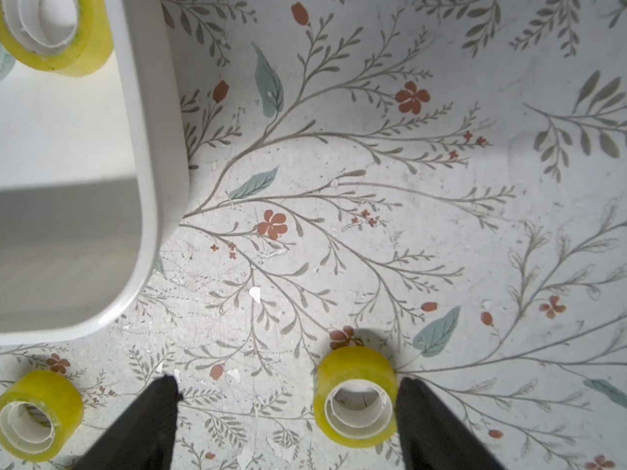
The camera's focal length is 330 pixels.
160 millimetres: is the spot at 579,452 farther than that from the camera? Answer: Yes.
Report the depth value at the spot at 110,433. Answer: About 73 millimetres.
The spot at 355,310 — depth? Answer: About 193 millimetres.
